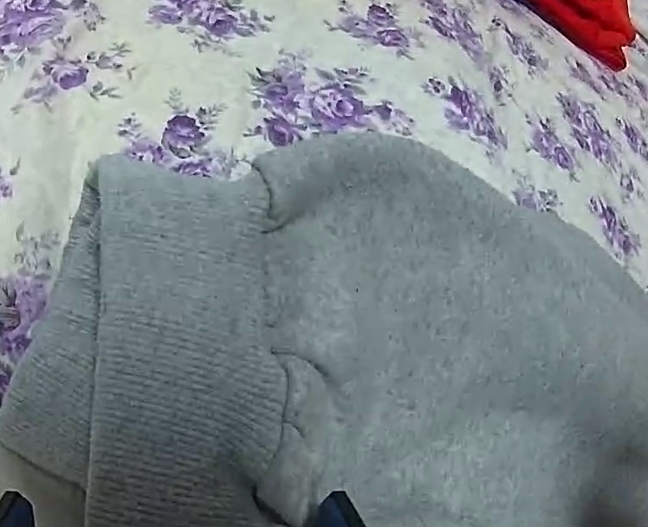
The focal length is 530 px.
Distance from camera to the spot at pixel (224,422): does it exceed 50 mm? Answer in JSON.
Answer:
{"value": true}
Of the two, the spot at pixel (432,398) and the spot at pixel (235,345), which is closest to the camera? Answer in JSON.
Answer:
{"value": "spot at pixel (235,345)"}
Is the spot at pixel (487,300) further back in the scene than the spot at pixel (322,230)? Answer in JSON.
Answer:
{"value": true}
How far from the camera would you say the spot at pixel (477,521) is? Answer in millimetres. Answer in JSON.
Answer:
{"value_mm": 174}
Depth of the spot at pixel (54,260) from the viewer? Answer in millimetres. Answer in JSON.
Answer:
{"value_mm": 167}
